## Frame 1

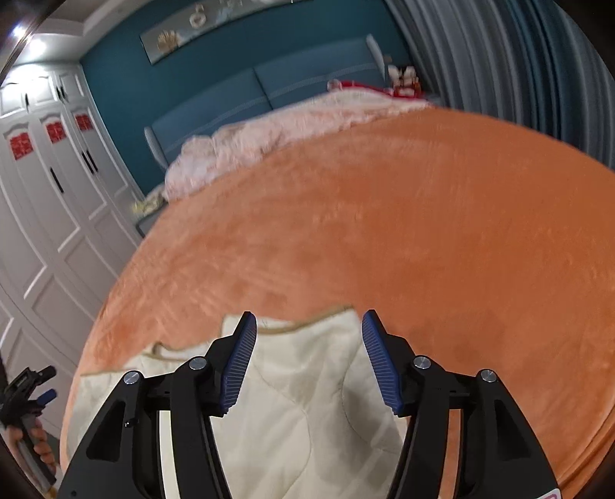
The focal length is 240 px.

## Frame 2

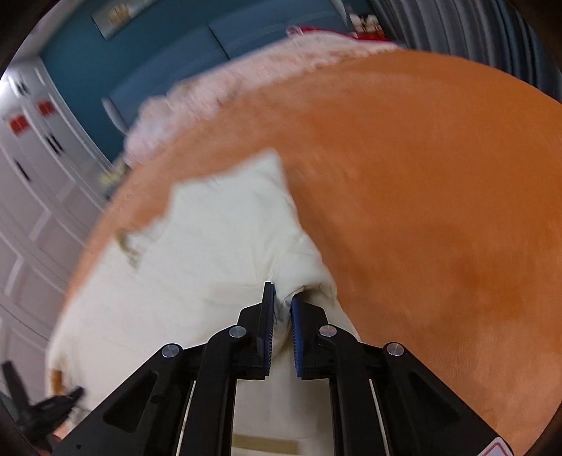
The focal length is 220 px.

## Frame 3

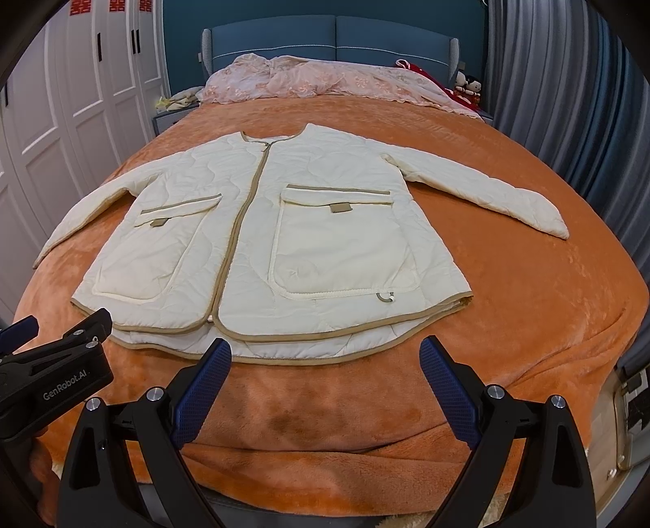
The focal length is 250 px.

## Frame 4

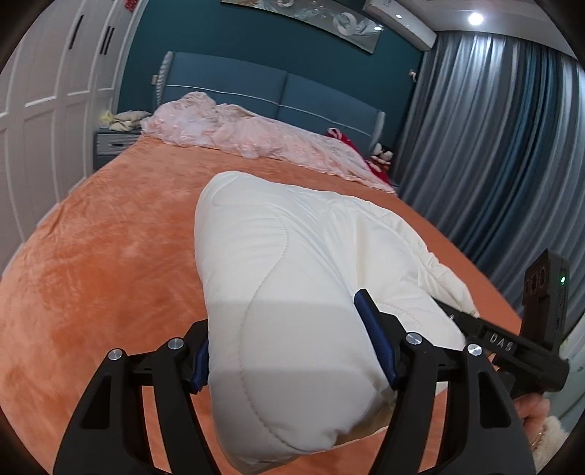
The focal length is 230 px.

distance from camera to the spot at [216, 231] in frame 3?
1.0 ft
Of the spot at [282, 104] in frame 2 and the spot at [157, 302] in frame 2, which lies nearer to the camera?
the spot at [157, 302] in frame 2
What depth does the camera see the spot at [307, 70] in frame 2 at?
2.7 ft
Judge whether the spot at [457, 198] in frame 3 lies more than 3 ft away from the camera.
no
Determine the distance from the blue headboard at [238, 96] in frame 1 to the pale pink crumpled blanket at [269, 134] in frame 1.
2.0 ft
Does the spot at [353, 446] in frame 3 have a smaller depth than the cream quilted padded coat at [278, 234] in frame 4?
no
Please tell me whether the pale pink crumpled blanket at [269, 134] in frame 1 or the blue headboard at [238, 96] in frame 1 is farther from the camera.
the blue headboard
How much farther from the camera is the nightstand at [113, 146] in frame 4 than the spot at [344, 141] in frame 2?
2.8 ft
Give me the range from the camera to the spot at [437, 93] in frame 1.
4.6 ft
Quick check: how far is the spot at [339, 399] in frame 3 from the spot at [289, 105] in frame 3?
3.7 ft
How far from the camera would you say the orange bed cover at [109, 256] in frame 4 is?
1.1 ft
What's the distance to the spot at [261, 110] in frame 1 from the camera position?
4.7 ft
